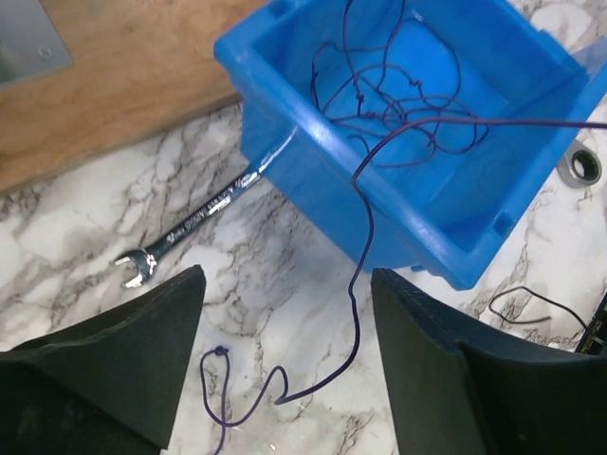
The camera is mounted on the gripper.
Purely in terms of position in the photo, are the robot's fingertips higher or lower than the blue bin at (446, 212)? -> lower
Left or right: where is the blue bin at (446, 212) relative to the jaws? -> right
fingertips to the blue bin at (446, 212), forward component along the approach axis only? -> 7.9 centimeters
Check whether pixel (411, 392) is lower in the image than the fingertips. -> yes
